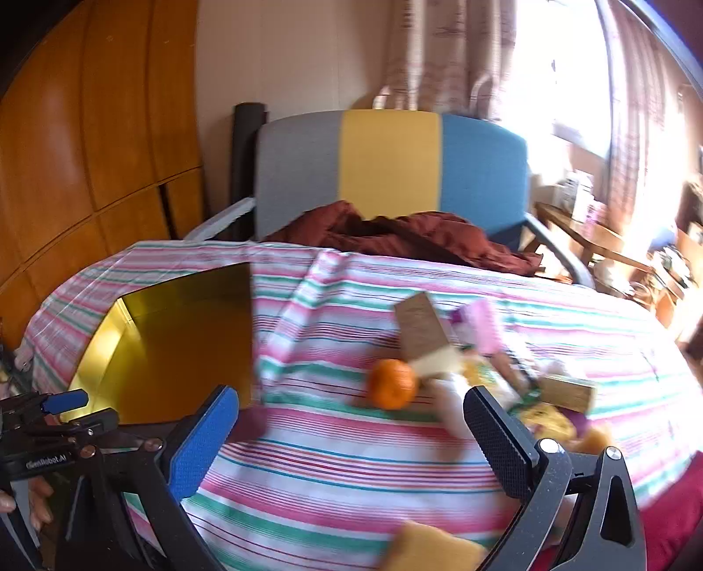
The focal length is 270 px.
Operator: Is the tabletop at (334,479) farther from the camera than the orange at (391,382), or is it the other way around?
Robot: orange
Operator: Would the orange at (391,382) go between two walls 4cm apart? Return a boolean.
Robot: False
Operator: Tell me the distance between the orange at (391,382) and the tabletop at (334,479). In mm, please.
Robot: 103
